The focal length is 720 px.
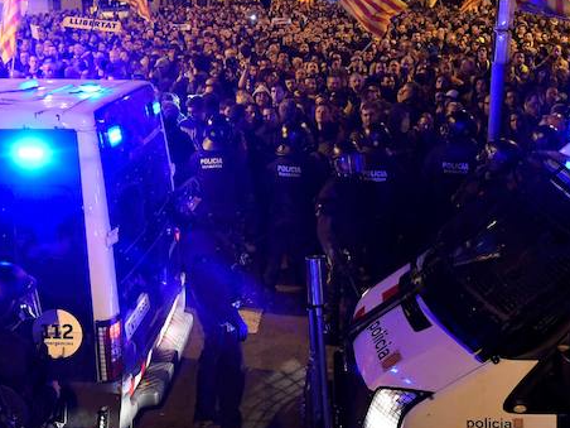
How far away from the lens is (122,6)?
3260 cm

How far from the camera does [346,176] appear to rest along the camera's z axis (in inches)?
275

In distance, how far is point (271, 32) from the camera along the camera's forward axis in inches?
771

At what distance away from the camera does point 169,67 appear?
13.8 metres

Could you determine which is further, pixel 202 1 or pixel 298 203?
pixel 202 1

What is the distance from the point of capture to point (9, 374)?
345 centimetres

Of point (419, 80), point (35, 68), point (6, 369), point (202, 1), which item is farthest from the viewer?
point (202, 1)

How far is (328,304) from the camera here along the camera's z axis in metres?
6.11

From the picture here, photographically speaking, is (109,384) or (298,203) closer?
(109,384)

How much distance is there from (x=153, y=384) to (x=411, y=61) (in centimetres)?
1019

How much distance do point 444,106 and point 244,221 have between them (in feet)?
11.2

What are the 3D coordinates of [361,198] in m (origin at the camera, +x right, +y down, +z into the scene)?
(0.79, -0.17, 7.56)

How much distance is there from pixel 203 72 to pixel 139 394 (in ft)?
33.1

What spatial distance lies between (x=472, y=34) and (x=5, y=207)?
15.7 m

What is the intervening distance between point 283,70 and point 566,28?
32.6 feet

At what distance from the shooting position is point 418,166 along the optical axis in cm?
820

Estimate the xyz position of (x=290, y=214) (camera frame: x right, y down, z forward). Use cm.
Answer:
(6, -1, 763)

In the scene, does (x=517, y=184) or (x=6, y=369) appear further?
(x=517, y=184)

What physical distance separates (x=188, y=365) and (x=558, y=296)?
11.5 ft

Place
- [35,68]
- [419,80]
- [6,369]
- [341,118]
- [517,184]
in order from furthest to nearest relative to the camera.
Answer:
[35,68] > [419,80] > [341,118] > [517,184] > [6,369]

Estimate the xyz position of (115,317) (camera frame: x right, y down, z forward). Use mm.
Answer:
(-970, 586, 4126)

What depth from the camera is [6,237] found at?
13.2ft

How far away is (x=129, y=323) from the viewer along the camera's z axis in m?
4.37
